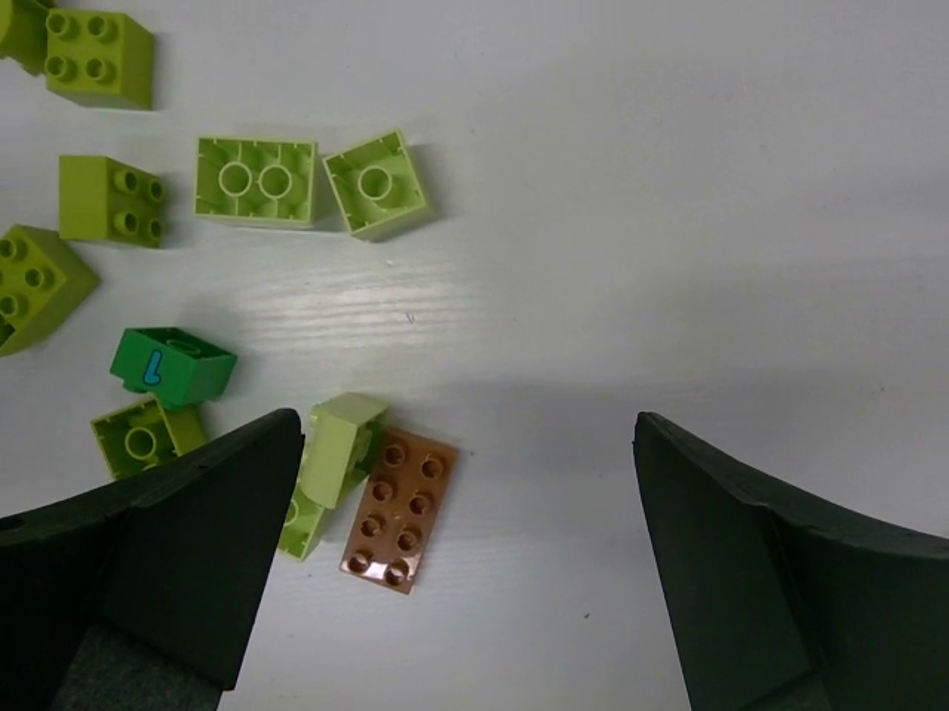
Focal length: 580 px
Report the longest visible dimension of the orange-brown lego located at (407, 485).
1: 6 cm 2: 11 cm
1
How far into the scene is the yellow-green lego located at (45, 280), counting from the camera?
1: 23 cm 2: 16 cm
1
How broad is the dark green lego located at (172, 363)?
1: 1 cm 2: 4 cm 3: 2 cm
2
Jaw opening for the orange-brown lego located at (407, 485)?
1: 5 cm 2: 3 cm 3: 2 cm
2
